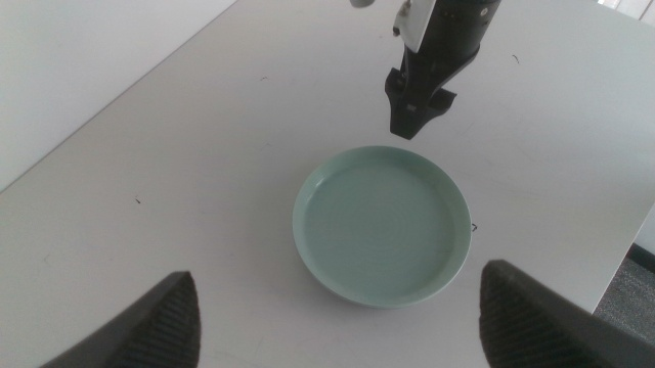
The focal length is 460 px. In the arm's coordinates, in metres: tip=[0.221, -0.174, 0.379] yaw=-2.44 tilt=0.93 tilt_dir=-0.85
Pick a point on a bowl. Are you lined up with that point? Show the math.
Bowl: at (384, 225)
Spot straight below the gripper: below the picture
Offset right in the picture ≈ 0.045 m
Offset up in the picture ≈ 0.198 m
Picture right, in the arm's axes = (cos(yaw), sin(yaw)) = (cos(-2.44), sin(-2.44)) = (-0.764, -0.645)
Picture up, in the arm's axes = (-sin(yaw), cos(yaw)) = (0.645, -0.764)
Move = offset right · picture right + offset up · picture up = 0.045 · (-0.764, -0.645) + 0.198 · (0.645, -0.764) = (0.093, -0.180) m
Goal = tip + move = (0.221, -0.174) + (0.093, -0.180) = (0.314, -0.354) m
Distance to move = √(0.093² + (-0.180)²) = 0.203 m
Lined up (within 0.02 m)? 0.203 ≥ 0.02, so no
